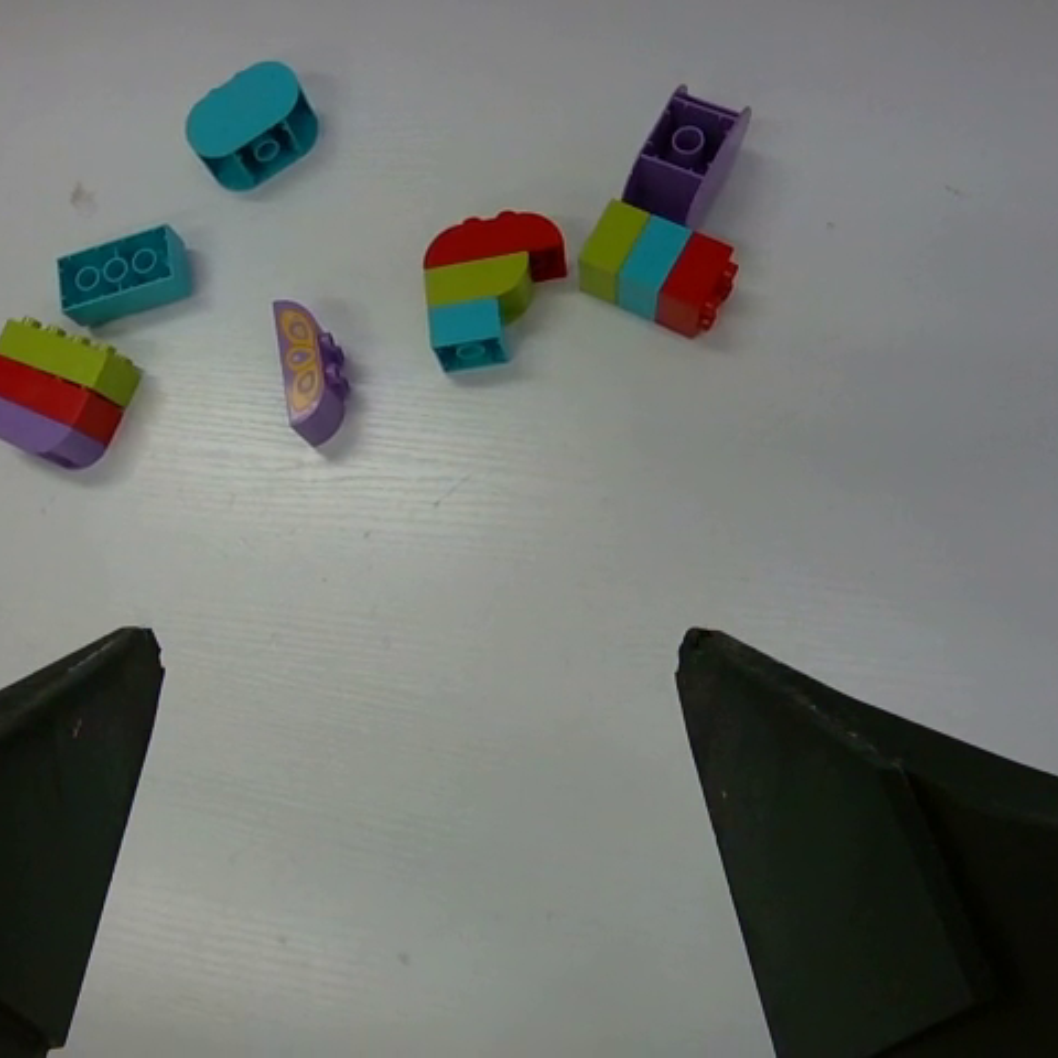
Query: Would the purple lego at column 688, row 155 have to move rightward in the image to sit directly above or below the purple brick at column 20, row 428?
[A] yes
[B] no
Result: [B]
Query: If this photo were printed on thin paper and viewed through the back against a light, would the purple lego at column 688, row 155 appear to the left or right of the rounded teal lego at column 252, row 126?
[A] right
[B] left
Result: [B]
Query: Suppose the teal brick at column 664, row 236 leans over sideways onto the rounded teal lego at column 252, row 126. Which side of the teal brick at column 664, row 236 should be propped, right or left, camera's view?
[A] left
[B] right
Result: [A]
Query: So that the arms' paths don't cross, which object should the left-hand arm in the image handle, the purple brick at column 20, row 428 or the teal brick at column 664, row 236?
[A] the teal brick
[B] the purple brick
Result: [B]
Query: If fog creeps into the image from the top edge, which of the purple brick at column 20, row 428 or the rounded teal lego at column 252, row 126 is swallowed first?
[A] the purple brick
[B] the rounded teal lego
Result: [B]
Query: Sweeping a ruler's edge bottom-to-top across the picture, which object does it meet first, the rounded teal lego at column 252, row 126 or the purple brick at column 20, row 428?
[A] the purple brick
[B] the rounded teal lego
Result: [A]
